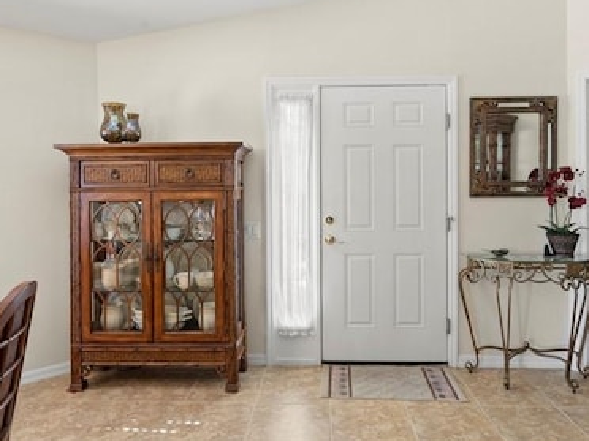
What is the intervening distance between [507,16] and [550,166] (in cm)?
107

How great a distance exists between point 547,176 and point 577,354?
1.22 m

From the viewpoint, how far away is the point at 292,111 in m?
3.61

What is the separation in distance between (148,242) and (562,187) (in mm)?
2638

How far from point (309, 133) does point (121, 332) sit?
1795 mm

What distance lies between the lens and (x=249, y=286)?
12.3 ft

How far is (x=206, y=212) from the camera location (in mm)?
3291

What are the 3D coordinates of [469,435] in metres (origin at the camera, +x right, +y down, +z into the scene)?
(0.89, 1.09, 2.69)

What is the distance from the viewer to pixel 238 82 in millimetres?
3636

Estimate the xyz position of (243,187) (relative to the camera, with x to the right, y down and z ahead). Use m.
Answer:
(-0.36, -0.24, 3.66)

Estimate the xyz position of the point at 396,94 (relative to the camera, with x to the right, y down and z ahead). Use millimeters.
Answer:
(715, -888, 3556)

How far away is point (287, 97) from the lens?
11.8 feet

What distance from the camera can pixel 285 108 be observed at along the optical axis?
362 centimetres

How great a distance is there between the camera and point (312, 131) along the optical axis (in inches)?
142

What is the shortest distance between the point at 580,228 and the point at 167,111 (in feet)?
9.75

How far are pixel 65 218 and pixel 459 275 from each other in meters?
2.76

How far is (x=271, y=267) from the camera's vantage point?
12.1 ft

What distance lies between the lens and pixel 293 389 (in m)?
3.30
